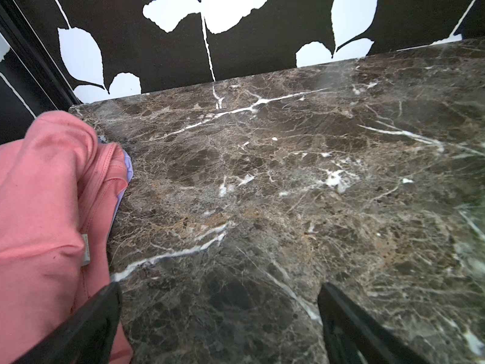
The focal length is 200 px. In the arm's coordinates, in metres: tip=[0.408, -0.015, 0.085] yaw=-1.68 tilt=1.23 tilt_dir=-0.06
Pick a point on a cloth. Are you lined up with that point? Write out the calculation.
Cloth: pixel (16, 200)
Going straight down, the gripper lands at: (227, 323)
Gap right in the picture ≈ -0.147 m
Gap up in the picture ≈ 0.062 m
Picture right, in the arm's axes = (cos(yaw), sin(yaw)) = (cos(-1.68), sin(-1.68)) = (-0.109, -0.994)
Picture up, in the arm's axes = (-sin(yaw), cos(yaw)) = (0.994, -0.109)
Move = gap right × picture right + gap up × picture up = -0.147 × (-0.109, -0.994) + 0.062 × (0.994, -0.109) = (0.078, 0.139) m
Target = tip + move = (0.408, -0.015) + (0.078, 0.139) = (0.486, 0.124) m
Distance to move = √(0.078² + 0.139²) = 0.159 m
Lined up (within 0.02 m)? 0.159 ≥ 0.02, so no
